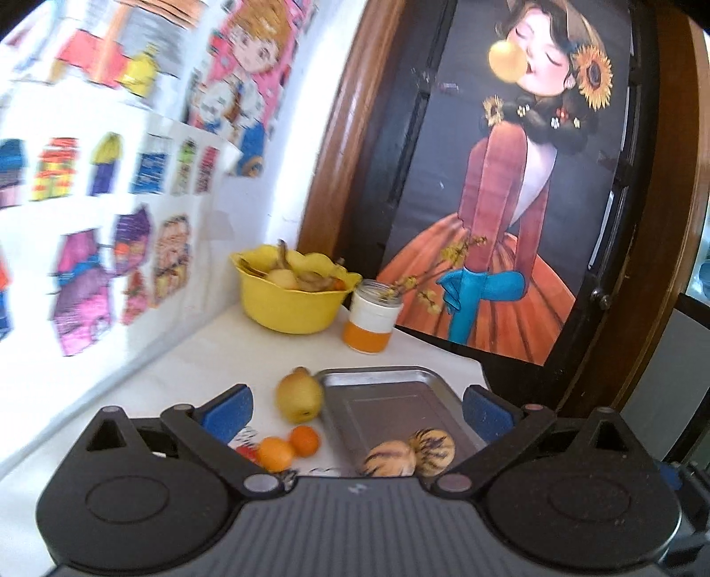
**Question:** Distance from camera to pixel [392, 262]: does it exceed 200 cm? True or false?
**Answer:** False

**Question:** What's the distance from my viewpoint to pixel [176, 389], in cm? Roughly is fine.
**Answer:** 33 cm

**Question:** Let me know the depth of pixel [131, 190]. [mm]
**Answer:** 233 mm

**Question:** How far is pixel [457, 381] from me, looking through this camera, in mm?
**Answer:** 534 mm

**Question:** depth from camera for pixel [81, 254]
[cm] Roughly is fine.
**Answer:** 20 cm

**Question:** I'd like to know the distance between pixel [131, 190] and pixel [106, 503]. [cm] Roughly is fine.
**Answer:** 29 cm

